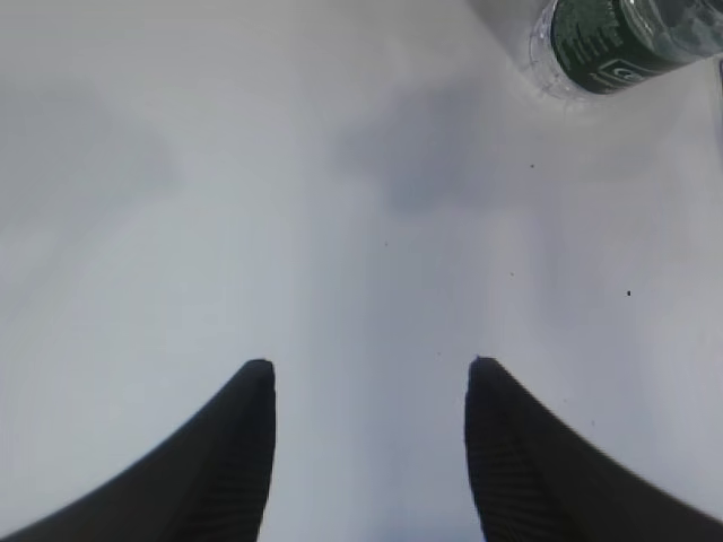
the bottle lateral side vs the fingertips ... right
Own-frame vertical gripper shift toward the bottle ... up
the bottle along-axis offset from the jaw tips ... 17.1cm
